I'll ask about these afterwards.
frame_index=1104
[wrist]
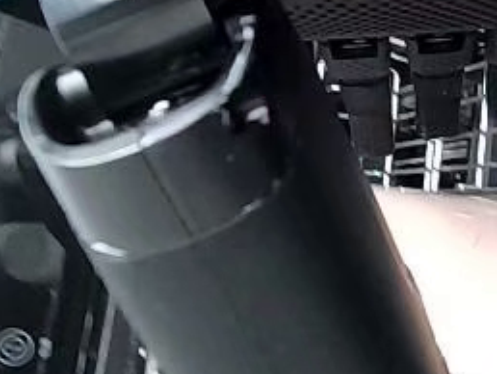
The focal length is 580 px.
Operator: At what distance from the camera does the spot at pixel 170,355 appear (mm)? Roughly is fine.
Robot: 74 millimeters.
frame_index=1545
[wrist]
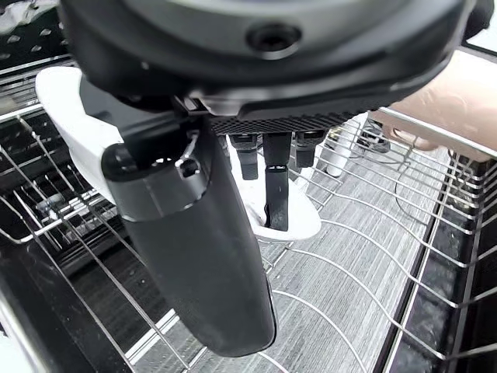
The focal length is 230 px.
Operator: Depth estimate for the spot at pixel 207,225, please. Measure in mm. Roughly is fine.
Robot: 65 millimeters.
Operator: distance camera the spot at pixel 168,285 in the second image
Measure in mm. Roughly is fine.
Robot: 71 millimeters.
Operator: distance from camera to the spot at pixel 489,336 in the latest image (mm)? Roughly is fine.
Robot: 157 millimeters.
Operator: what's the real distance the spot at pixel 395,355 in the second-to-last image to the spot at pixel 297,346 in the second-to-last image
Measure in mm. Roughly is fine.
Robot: 15 millimeters.
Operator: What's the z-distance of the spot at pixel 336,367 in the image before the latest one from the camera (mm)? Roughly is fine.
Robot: 73 millimeters.
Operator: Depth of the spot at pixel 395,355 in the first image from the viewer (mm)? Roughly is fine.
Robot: 76 millimeters.
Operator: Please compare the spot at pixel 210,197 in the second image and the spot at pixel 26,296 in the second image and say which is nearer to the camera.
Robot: The spot at pixel 210,197 in the second image.
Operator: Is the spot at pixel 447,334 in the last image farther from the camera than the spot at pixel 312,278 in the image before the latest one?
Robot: Yes.
